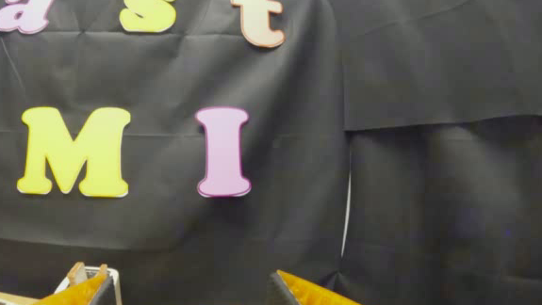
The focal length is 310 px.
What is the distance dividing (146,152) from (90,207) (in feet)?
0.86

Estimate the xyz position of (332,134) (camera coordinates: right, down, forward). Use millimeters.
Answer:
(220, -73, 1058)

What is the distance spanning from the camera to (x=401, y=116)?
88.2 cm

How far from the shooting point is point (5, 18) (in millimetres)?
652

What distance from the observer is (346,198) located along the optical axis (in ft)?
3.43

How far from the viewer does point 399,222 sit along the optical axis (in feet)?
2.80

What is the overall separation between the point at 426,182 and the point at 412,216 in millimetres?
121

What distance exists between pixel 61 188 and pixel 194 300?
23.27 inches

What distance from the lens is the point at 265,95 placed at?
98.1 centimetres

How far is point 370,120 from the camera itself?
3.234ft

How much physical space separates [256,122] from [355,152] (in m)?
0.37

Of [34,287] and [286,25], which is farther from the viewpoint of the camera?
[286,25]

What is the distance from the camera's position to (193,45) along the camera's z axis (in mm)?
950

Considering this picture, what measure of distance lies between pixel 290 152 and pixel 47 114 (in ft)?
2.64

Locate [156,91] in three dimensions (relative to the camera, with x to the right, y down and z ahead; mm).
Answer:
(-354, -224, 892)

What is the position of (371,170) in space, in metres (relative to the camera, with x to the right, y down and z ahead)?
(0.343, 0.066, 0.976)

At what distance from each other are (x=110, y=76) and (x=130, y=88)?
0.08 metres

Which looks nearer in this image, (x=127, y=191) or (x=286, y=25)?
(x=127, y=191)

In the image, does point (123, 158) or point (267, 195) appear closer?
point (123, 158)

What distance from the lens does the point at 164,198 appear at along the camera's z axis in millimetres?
850

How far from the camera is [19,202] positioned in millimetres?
668
